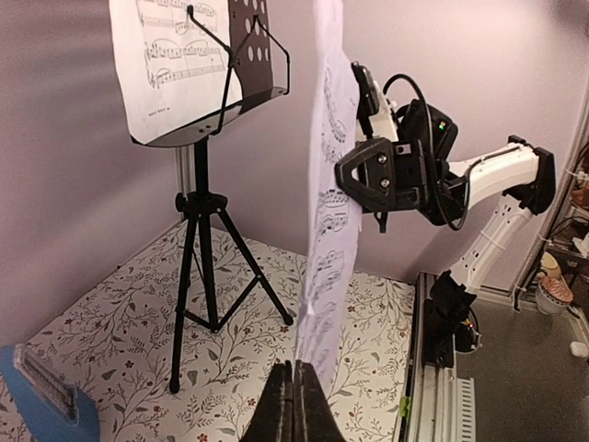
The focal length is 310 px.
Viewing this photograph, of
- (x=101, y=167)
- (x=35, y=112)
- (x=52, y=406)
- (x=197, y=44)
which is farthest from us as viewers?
(x=101, y=167)

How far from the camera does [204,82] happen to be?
269mm

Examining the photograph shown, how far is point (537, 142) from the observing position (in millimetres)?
558

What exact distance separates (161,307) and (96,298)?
16.8 cm

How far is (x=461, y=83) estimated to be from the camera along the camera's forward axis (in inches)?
22.61

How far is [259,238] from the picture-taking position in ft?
3.051

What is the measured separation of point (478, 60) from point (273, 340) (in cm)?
72.9

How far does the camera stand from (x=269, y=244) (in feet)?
3.047

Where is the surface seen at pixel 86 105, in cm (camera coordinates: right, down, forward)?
(-42.9, -23.3, 53.2)

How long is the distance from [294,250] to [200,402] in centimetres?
53.2

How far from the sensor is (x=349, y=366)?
53.6cm

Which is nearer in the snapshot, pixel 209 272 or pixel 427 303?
pixel 209 272

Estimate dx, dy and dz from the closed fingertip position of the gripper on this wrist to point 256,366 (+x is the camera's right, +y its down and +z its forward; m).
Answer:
(-0.065, 0.220, 0.429)

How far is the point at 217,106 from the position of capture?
294 millimetres

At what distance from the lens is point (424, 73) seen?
0.595m

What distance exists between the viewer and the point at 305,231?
870mm

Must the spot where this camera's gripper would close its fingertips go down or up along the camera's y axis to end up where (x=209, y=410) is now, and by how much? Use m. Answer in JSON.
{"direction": "down", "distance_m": 0.264}

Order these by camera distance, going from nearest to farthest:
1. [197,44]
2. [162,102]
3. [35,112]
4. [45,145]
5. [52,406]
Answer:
1. [162,102]
2. [197,44]
3. [52,406]
4. [35,112]
5. [45,145]

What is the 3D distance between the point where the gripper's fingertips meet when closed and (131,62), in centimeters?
19.7

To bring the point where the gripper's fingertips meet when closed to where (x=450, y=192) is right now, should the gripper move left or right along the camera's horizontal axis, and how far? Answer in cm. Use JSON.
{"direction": "right", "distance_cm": 19.9}

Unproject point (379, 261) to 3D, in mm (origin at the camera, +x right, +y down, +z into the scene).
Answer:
(245, 124, 849)

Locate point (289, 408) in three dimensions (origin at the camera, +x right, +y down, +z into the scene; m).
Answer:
(-0.001, 0.049, 0.070)

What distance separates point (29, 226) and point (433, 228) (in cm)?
92.1

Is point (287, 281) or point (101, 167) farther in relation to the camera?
point (287, 281)

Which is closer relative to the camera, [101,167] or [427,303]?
[101,167]

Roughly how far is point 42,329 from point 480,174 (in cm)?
86.3

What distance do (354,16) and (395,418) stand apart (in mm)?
803
